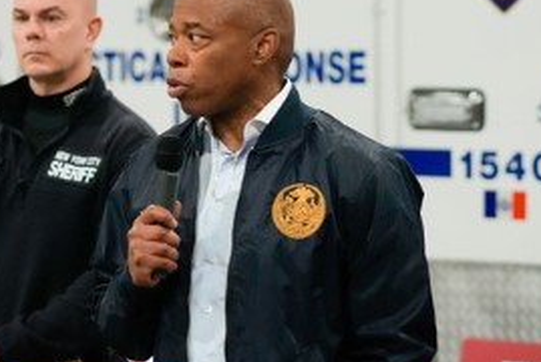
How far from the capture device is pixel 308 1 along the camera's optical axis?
10.9 m

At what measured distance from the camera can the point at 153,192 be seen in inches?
265

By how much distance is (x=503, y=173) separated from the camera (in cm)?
1042

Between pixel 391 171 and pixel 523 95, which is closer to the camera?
pixel 391 171

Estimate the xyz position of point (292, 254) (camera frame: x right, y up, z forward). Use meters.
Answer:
(0.04, -0.14, 6.57)

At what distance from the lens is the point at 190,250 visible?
668 cm

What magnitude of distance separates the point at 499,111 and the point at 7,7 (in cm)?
225

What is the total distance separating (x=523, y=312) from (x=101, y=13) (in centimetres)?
193

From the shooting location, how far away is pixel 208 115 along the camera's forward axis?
6.68 metres

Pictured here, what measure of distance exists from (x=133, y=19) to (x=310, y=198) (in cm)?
493

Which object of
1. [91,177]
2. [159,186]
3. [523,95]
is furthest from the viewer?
[523,95]

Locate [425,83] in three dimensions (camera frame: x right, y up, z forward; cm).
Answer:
(47, 30, 1064)

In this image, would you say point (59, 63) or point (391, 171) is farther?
point (59, 63)

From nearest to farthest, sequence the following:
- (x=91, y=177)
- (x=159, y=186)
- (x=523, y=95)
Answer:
1. (x=159, y=186)
2. (x=91, y=177)
3. (x=523, y=95)

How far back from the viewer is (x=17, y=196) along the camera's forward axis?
346 inches

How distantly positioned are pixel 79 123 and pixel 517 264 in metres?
2.07

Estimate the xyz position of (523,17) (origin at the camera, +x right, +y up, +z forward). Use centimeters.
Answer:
(75, 49, 1037)

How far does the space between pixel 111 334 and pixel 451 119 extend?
390cm

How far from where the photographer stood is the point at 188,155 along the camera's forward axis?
6837 mm

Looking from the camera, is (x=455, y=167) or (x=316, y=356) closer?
(x=316, y=356)

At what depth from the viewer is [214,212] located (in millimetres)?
6693

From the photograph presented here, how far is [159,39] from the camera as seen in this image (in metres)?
11.4

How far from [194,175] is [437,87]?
153 inches
